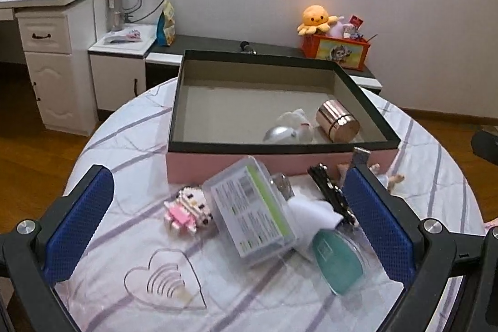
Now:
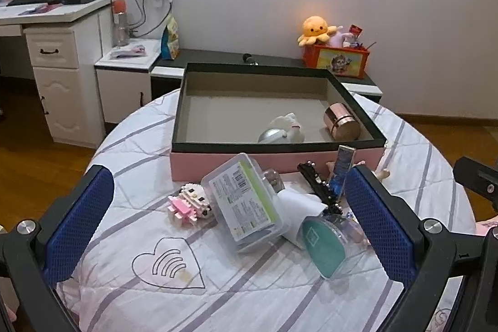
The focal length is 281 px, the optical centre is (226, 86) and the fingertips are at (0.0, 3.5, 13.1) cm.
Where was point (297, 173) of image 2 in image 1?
[306, 176]
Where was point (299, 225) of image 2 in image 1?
[312, 238]
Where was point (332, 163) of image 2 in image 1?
[344, 166]
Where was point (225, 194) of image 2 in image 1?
[229, 203]
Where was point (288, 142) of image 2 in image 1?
[297, 142]
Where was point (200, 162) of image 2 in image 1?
[200, 163]
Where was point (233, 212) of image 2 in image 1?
[239, 225]
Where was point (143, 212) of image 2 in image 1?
[136, 219]
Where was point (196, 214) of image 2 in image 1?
[195, 224]
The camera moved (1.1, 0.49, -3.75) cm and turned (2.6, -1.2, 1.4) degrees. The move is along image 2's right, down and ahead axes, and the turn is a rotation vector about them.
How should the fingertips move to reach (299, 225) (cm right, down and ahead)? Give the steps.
Same point in image 1: (312, 238)
Lens distortion: too large to triangulate
Depth by eye: about 23.9 cm
Right of the camera: about 7.0 cm
Down from the camera: about 13.4 cm
Offset = (right, down, depth) - fingertips = (7.0, 13.4, 23.9) - (0.0, 3.5, 13.1) = (7.0, 9.9, 10.8) cm
Between the fingers? no
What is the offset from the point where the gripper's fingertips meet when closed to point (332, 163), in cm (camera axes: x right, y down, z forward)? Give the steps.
Same point in image 1: (344, 166)
Lens distortion: too large to triangulate
Depth by eye: about 32.6 cm
Right of the camera: about 13.3 cm
Down from the camera: about 9.8 cm
Offset = (right, down, depth) - fingertips = (13.3, 9.8, 32.6) - (0.0, 3.5, 13.1) = (13.3, 6.3, 19.5) cm
Between the fingers? no
